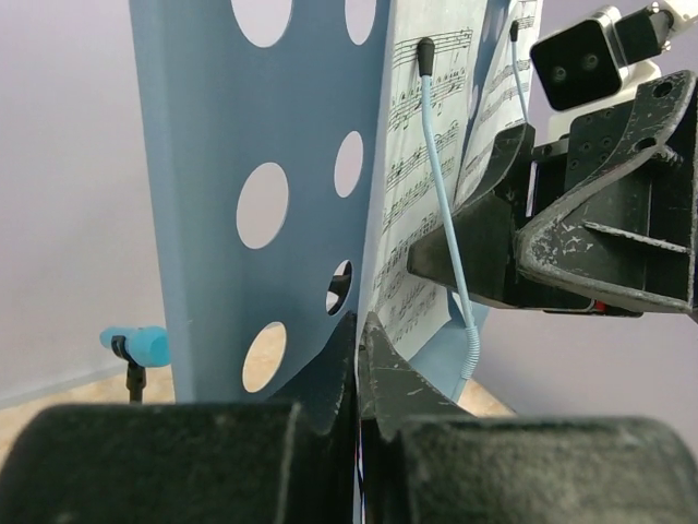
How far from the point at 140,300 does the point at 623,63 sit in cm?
73.4

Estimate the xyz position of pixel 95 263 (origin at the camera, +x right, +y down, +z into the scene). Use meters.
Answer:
(-0.367, 0.002, 0.688)

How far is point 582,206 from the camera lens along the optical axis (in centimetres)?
17.0

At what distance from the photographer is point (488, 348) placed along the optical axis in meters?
1.025

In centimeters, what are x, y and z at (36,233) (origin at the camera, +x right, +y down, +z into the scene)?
(-40.6, -3.7, 61.6)

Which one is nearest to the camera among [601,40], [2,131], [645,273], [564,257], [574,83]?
[564,257]

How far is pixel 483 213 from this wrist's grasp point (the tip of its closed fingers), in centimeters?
10.7

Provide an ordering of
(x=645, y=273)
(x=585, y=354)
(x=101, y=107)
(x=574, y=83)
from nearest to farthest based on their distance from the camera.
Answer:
(x=645, y=273)
(x=574, y=83)
(x=101, y=107)
(x=585, y=354)

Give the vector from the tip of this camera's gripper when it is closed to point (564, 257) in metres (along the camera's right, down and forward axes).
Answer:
(0.071, -0.021, 0.013)

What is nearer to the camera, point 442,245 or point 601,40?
point 442,245

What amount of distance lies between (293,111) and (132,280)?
2.345 feet

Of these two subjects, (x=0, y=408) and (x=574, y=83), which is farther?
(x=0, y=408)

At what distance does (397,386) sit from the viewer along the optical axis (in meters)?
0.087

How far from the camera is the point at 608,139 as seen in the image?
21.8cm

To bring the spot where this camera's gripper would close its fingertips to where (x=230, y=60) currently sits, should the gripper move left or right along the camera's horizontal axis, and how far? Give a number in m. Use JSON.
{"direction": "left", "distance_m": 0.026}

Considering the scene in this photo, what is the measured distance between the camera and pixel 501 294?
23.1cm

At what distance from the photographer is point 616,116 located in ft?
0.714

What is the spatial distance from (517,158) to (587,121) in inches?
1.48

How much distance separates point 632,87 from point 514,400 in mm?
852

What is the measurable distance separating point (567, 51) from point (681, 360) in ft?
2.347

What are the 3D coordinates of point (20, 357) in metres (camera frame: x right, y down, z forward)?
(-0.474, 0.138, 0.684)

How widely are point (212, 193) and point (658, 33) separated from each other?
0.246m

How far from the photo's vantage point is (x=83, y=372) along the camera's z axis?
76.0 cm

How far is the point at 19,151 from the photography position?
0.559 meters

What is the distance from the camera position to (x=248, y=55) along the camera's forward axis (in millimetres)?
91

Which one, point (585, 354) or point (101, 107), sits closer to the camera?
point (101, 107)

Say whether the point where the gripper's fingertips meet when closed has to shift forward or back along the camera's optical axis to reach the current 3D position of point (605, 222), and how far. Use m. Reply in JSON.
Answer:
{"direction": "forward", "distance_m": 0.027}
